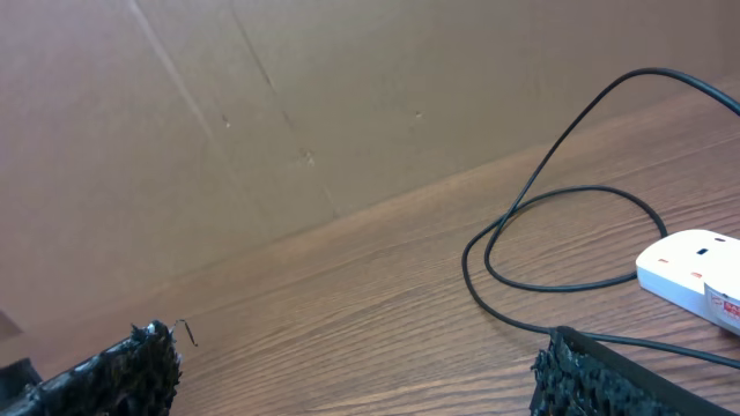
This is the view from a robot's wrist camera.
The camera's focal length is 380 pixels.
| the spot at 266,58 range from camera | 57.0 cm. |
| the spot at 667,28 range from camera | 50.7 cm. |
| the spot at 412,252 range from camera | 47.4 cm. |
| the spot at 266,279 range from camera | 58.0 cm. |
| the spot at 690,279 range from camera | 25.6 cm. |
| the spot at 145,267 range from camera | 75.6 cm. |
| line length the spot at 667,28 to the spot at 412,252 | 46.5 cm. |
